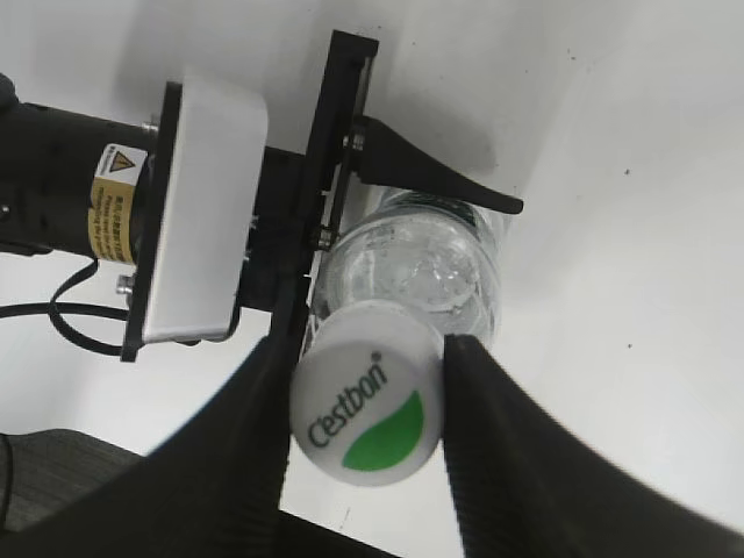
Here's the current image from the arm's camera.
* **the cap width, estimated:** 2.9 centimetres
* **closer to camera (the cap vs the bottle):** the cap
* **spatial distance the bottle at (424, 267) to the cap at (369, 402):** 5.9 centimetres
